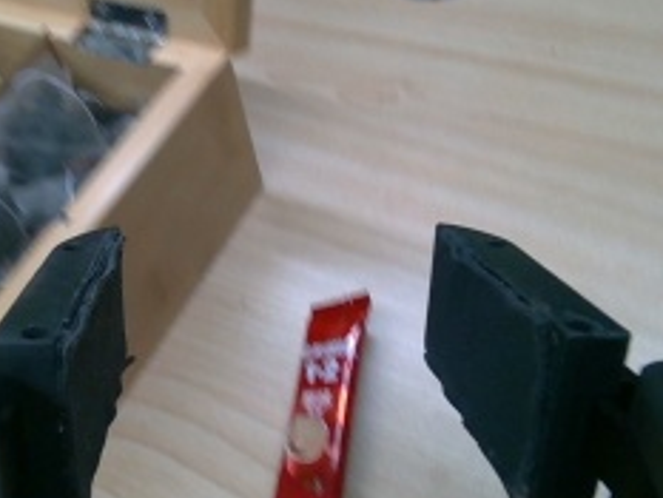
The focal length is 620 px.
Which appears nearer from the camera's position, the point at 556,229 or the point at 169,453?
the point at 169,453

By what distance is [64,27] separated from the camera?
0.225m

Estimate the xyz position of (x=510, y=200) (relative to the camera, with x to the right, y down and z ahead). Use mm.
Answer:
(68, -19, 256)

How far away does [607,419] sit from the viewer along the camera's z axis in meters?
0.076

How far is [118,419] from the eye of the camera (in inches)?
8.40

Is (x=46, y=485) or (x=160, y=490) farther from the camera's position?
(x=160, y=490)

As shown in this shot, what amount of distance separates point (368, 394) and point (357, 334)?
0.071 ft

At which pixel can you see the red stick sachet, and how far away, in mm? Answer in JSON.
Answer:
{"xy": [314, 442], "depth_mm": 197}

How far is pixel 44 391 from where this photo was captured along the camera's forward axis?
2.62 inches

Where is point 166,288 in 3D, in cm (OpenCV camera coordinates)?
(-6.1, 1.5, 22.1)

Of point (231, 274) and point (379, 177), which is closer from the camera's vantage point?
point (231, 274)

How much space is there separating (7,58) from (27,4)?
0.026 metres

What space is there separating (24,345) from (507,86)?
264 mm

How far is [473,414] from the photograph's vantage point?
0.094 metres

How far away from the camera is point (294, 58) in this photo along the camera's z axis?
0.312 m

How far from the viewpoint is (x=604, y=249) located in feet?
0.794

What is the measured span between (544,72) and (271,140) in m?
0.125

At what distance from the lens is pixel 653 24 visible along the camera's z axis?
304mm
